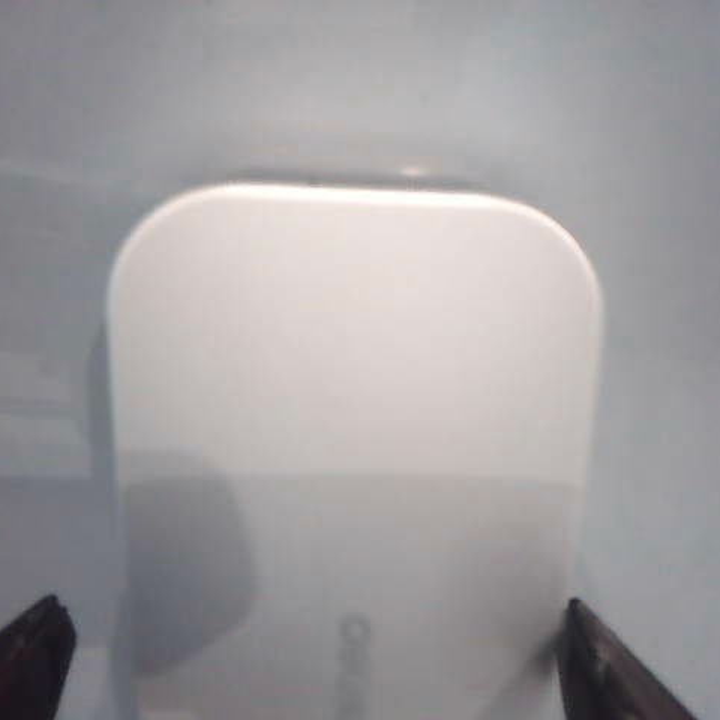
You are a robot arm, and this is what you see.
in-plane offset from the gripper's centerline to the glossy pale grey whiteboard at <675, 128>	right 5 centimetres, then up 6 centimetres
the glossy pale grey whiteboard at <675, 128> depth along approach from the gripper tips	5 centimetres
